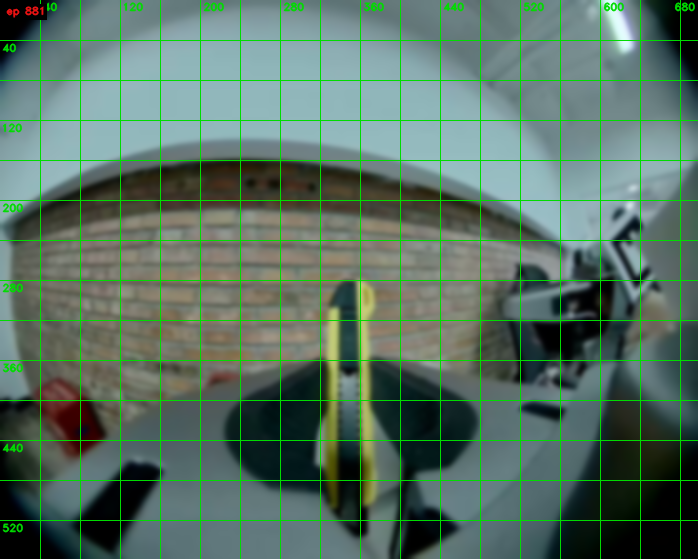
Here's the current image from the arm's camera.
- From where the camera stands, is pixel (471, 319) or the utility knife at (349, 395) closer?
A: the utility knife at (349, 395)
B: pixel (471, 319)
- A
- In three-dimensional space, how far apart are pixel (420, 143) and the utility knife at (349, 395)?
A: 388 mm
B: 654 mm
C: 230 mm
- B
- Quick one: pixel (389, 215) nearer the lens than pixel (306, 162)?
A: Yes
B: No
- B
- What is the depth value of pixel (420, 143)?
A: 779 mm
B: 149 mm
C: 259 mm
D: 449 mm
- D
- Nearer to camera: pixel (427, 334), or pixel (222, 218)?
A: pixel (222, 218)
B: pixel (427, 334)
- A
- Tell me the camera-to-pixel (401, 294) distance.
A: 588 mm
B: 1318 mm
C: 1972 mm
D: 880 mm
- A
